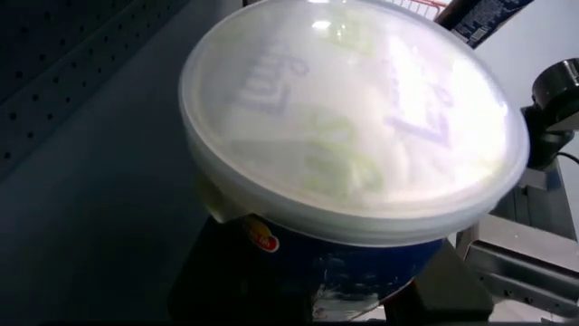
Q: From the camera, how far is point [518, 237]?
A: I'd say 412mm.
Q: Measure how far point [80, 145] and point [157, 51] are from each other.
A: ~169mm
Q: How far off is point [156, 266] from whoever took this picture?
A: Approximately 233mm.
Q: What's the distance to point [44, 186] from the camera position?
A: Point [44, 186] sits about 261mm away.
